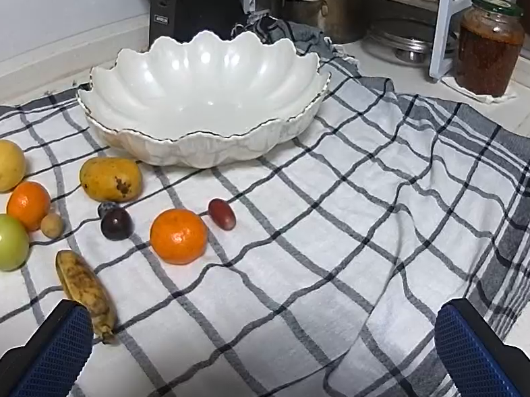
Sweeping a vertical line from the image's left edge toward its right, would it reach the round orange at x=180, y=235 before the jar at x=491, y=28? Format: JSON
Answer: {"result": "yes"}
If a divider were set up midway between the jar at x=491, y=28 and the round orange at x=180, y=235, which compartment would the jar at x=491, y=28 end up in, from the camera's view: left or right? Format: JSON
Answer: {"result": "right"}
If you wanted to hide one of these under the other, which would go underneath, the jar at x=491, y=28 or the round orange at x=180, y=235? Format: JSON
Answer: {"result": "the round orange"}
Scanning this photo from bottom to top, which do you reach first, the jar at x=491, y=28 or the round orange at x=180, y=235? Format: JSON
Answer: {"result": "the round orange"}
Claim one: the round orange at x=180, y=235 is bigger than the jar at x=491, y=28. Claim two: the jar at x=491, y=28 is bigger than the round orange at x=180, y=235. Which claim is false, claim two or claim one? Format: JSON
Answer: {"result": "claim one"}
